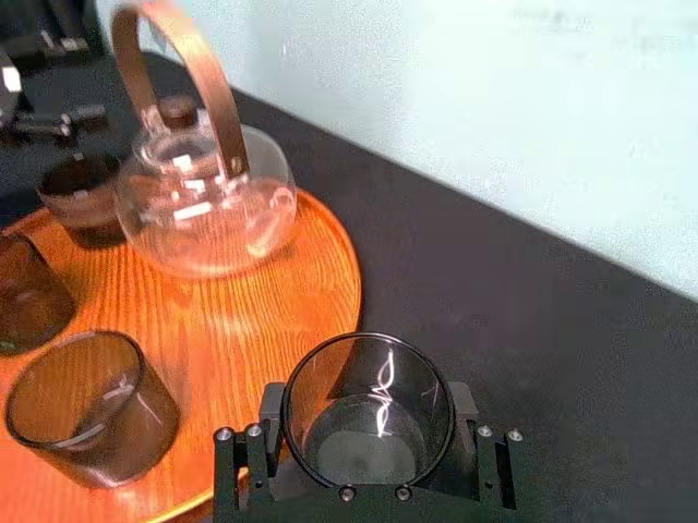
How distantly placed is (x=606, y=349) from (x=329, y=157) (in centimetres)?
33.1

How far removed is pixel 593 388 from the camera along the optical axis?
0.881 ft

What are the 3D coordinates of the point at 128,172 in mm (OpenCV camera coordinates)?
(-170, -73, 324)

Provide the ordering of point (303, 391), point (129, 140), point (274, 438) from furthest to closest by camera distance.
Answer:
point (129, 140)
point (303, 391)
point (274, 438)

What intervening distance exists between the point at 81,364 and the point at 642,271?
1.338 feet

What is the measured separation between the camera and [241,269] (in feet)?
1.106

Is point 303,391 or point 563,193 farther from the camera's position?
point 563,193

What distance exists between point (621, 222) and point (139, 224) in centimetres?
37.3

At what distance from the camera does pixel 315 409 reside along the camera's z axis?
191 millimetres

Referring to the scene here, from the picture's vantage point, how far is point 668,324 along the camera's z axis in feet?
0.988

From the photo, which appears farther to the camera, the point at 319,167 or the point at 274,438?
the point at 319,167

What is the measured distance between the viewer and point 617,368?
0.277 meters

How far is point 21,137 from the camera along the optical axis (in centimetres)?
31.8

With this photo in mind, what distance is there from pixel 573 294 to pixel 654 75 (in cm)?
15.5

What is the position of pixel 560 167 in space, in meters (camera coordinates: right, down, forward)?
(0.171, -0.083, 0.350)

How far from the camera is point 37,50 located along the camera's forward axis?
350mm

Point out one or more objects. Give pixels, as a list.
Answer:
- glass [369,412]

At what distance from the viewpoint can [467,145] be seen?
403 mm
